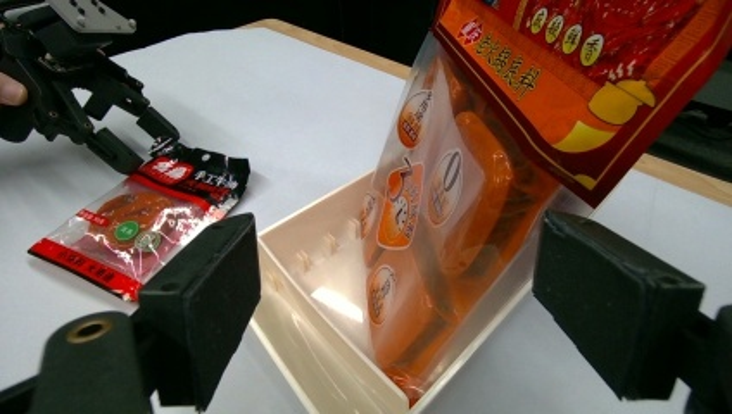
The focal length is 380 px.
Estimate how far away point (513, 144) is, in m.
0.13
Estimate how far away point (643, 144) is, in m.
0.09
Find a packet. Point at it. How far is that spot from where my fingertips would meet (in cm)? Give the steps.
Where the fingertips would meet: pixel (395, 228), depth ≈ 11.2 cm
Packet: pixel (147, 221), depth ≈ 29.2 cm
Forward = object depth - fingertip depth = 29.2 - 11.2 = 18.0 cm
Right of the fingertips ≈ -17.9 cm
Down from the fingertips ≈ 0.5 cm
Total distance = √(forward² + right² + down²) = √(18.0² + (-17.9)² + 0.5²) = 25.4 cm
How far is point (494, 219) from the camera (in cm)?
13.5
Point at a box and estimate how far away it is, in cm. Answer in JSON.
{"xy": [302, 344], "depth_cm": 24.2}
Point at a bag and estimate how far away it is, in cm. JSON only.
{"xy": [449, 199], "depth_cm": 16.1}
